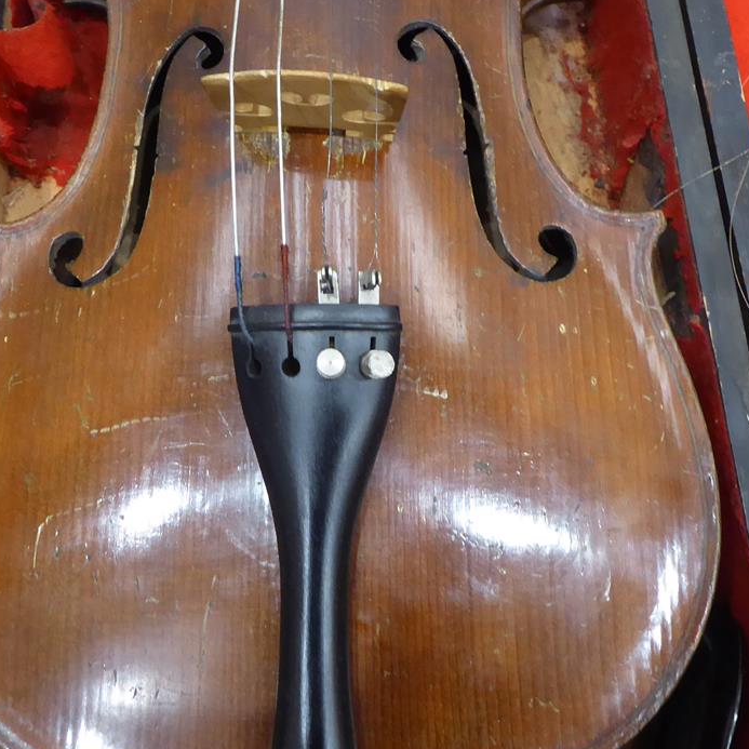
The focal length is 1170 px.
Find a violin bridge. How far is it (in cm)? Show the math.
Pixel: (311, 101)
Endpoints: (205, 91), (404, 108)
Apparent span = sqrt((404 - 205)**2 + (108 - 91)**2) = 200 px
True span ~ 4.3 cm
Depth = focal length * true span / apparent span = 1170 * 4.3 / 200 = 25.2 cm
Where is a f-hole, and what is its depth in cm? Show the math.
Pixel: (484, 161)
Endpoints: (417, 22), (548, 280)
Apparent span = sqrt((548 - 417)**2 + (280 - 22)**2) = 289 px
True span ~ 6.7 cm
Depth = focal length * true span / apparent span = 1170 * 6.7 / 289 = 27.1 cm
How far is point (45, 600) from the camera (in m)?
0.228
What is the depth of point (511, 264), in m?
0.257
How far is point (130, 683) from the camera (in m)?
0.226
